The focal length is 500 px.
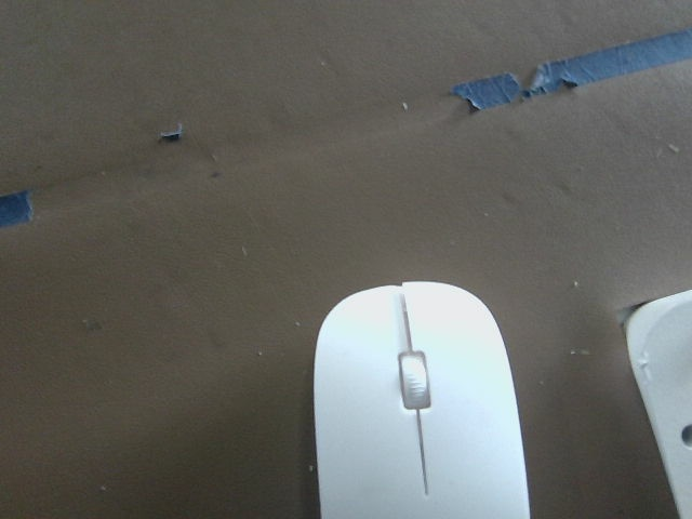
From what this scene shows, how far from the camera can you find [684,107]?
167 millimetres

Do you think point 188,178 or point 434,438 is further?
point 188,178

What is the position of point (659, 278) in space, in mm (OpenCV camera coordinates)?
(102, 5, 163)

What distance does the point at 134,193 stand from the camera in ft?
0.53

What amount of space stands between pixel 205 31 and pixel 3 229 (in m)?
0.09

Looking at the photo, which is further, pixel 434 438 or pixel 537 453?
pixel 537 453

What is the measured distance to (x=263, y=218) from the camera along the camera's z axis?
0.16m

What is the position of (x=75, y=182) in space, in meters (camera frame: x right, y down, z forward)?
(-0.087, -0.026, 0.161)

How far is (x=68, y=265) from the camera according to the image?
159mm

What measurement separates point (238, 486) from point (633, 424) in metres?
0.13

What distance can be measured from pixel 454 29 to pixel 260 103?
6.9 cm

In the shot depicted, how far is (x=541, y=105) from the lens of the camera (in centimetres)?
16.6

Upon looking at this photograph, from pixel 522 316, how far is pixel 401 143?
0.07m

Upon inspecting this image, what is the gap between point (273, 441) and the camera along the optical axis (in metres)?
0.16

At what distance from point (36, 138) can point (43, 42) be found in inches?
1.27

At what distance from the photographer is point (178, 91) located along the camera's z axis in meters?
0.16

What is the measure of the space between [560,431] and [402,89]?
12.1 cm

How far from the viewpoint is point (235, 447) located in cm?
15.6

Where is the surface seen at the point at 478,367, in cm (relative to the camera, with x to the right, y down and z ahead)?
(3.7, 2.9, 13.9)

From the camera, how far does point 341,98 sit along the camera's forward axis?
0.541 feet

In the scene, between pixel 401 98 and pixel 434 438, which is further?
pixel 401 98
